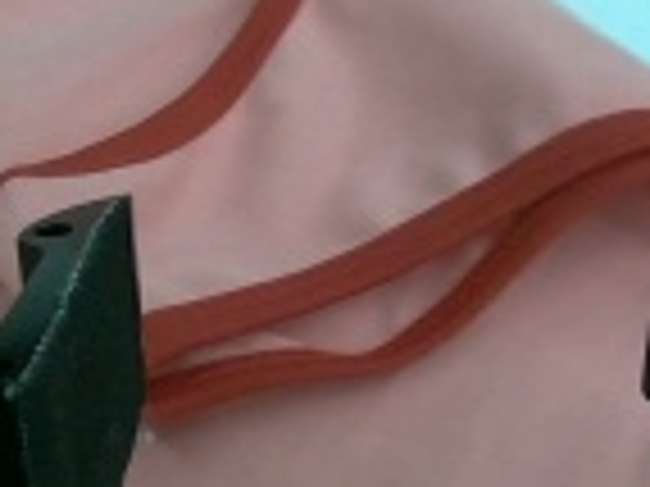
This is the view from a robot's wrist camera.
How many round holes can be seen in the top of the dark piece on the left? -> One
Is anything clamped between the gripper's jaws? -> No, the jaws are apart
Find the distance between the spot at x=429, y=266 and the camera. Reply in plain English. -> Looks like 190 millimeters.
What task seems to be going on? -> Handling pink fabric with red straps
